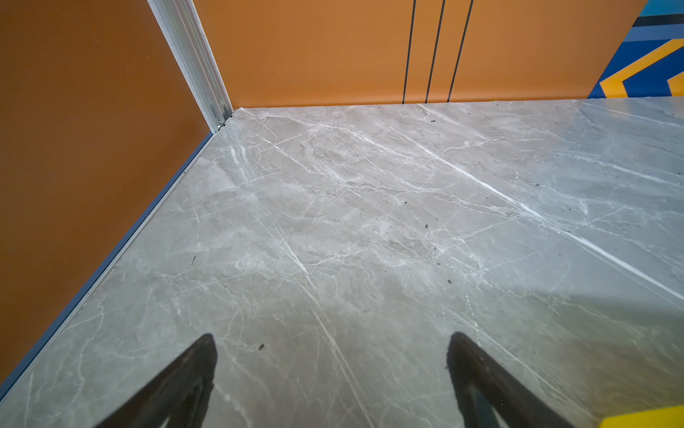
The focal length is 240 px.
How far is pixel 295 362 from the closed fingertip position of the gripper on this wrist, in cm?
8.4

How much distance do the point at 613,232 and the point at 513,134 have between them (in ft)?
0.475

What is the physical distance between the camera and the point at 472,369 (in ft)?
0.265

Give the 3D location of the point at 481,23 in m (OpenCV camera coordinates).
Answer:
(0.202, -0.239, 0.328)

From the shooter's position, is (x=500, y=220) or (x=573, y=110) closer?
(x=500, y=220)

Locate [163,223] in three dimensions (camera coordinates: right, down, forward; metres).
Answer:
(-0.183, 0.014, 0.257)

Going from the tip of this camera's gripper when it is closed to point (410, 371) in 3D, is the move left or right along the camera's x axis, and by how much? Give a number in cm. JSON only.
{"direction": "right", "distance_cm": 4.9}

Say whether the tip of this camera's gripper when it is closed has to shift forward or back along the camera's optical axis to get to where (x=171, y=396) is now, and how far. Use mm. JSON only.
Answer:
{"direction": "back", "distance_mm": 27}

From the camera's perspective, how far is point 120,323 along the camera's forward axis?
0.624 feet

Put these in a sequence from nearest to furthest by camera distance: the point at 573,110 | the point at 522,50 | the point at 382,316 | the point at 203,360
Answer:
the point at 203,360
the point at 382,316
the point at 573,110
the point at 522,50

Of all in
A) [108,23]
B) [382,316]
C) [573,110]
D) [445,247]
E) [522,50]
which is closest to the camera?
[382,316]

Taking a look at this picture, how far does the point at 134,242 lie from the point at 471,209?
33.7 cm

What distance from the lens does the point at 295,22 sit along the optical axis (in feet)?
1.162

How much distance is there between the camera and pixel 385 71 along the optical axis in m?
0.385

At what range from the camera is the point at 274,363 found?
6.36 inches

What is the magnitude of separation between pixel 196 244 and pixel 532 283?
289mm

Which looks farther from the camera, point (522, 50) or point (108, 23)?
point (522, 50)

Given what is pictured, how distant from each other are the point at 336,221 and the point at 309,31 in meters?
0.291

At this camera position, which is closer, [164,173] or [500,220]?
[500,220]

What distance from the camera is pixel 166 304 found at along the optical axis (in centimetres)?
19.7

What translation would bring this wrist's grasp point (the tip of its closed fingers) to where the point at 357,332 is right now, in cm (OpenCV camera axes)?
(1.7, 3.0, 7.5)

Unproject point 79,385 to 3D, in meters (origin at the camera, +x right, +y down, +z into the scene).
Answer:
(-0.176, 0.113, 0.165)

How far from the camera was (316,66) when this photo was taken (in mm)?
393

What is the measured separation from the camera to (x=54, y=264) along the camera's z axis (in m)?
0.244

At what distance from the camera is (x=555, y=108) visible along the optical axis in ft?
1.065

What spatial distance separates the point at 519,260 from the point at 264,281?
0.683ft

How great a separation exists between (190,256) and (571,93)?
1.851ft
